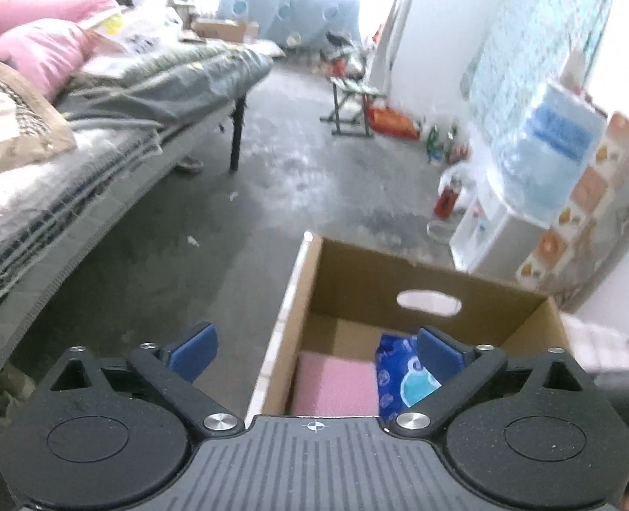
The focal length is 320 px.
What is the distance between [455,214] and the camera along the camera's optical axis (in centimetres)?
141.8

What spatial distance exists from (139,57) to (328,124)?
156.2cm

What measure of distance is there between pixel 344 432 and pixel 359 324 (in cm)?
32.1

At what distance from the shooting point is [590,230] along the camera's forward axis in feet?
1.813

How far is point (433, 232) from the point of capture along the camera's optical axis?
4.290ft

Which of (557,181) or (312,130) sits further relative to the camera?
(312,130)

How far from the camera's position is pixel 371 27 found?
109.21 inches

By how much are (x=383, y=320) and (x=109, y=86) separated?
1.977 ft

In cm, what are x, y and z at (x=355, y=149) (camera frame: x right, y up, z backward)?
(23.2, 59.8, -175.6)

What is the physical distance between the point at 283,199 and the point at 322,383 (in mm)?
1037

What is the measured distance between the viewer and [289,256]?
1.036m

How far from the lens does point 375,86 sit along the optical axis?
7.050 feet

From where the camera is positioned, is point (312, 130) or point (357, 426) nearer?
point (357, 426)

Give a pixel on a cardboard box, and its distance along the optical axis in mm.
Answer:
(407,275), 325 mm

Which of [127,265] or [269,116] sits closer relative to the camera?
[127,265]

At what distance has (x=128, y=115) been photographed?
1.495 feet

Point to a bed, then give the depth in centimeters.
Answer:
(99, 138), 39.4 centimeters

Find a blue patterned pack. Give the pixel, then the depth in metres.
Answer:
(403, 373), 0.283 metres

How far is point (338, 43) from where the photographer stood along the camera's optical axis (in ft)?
8.872

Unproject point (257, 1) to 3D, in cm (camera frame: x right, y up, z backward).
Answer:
(-64.0, 279.2, -273.8)
